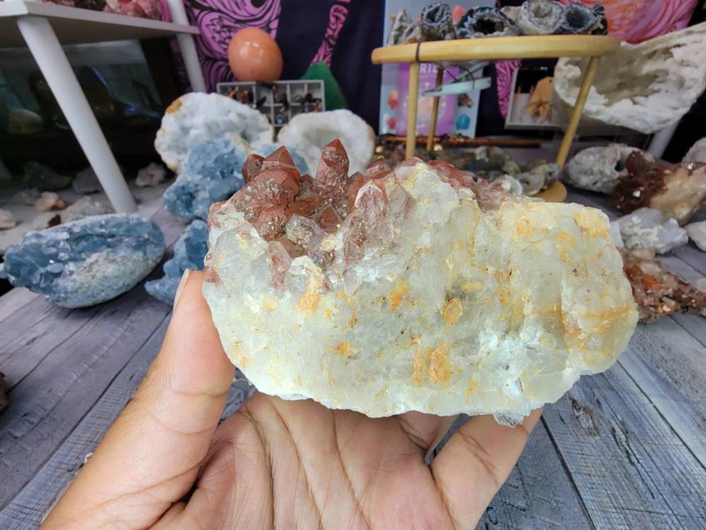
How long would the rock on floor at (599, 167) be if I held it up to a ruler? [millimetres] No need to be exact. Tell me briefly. Best guess, 100 mm.
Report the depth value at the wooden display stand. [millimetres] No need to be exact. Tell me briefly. That's 401 mm.
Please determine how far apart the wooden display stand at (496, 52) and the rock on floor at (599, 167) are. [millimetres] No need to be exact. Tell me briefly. That's roughly 237 mm.
